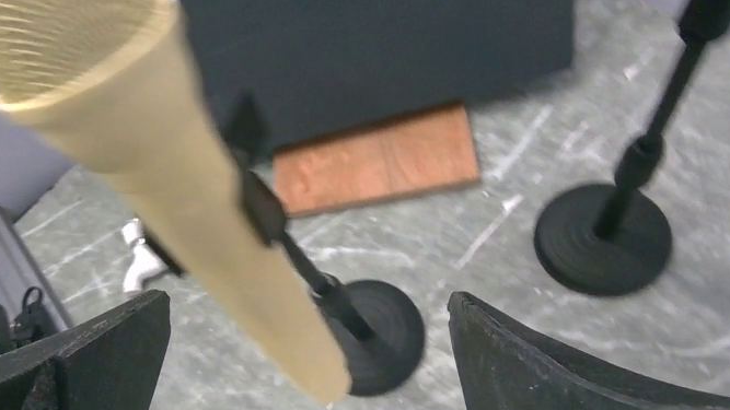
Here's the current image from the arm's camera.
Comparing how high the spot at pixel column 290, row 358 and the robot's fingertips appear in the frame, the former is lower.
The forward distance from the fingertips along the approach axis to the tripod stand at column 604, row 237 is 19 cm.
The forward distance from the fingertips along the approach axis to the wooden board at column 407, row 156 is 31 cm.
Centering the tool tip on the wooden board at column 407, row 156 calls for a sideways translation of 9 cm right.
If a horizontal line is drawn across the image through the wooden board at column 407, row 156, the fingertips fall below it.
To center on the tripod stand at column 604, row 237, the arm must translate right.
